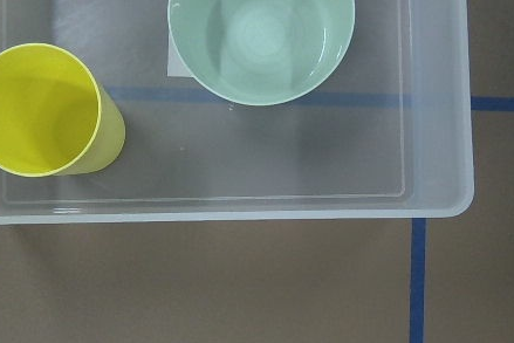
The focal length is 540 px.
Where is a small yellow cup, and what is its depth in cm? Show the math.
Pixel: (42, 117)
Edges: (41, 44), (49, 175)
Size in the image = √((49 − 41)² + (175 − 44)²) = 131 px
Actual size ≈ 8.4 cm
Depth = focal length × actual size / size in the image = 540 × 8.4 / 131 = 34.6 cm
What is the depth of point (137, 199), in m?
0.39
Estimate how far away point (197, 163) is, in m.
0.39
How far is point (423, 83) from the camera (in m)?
0.36
